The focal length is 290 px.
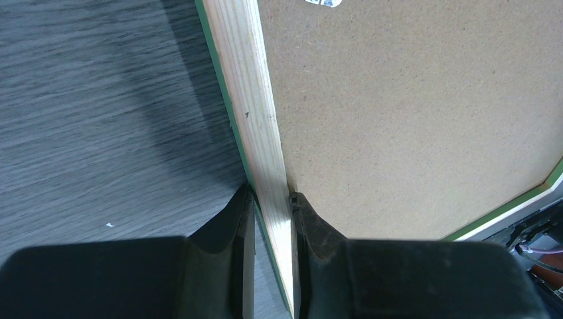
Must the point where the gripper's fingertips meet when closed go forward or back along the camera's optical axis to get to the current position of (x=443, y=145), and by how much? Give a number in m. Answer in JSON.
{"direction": "forward", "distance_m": 0.030}

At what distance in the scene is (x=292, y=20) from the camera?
0.334ft

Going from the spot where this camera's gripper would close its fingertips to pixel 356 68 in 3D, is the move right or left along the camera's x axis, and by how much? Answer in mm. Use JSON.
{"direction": "right", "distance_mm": 35}

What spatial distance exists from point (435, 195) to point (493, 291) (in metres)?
0.206

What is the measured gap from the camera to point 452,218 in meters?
0.255

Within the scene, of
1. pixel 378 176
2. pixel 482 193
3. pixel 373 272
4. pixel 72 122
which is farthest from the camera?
pixel 482 193

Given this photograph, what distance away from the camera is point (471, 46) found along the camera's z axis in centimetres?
14.0

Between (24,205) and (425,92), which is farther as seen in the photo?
(425,92)

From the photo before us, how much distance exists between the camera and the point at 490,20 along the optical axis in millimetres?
135

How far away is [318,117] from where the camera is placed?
0.131m

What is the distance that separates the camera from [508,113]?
0.615 ft

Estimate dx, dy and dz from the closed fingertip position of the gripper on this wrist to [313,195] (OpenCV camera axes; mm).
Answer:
(21, 1, 13)

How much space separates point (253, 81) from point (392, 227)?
168 mm

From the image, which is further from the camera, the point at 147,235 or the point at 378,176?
the point at 378,176

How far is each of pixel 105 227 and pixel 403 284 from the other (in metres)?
0.137

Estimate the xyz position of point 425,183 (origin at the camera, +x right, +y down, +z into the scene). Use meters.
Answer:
(0.100, 0.016, 0.198)

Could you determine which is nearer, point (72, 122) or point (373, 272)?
point (373, 272)

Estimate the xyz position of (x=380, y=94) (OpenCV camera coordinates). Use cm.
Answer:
(4.8, -3.1, 13.7)

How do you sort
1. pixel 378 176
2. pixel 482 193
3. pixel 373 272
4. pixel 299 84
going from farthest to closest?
pixel 482 193 → pixel 378 176 → pixel 299 84 → pixel 373 272

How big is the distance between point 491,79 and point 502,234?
370mm

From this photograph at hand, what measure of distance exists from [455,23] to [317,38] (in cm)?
7.0

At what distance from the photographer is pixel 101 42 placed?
0.088 m

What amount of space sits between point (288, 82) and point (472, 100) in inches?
4.65

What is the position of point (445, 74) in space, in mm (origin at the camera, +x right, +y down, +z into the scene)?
(84, -44, 145)

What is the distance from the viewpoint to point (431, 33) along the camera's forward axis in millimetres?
127

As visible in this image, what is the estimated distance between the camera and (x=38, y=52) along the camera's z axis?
0.083 m

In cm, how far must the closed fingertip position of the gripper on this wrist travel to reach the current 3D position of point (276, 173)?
1.9
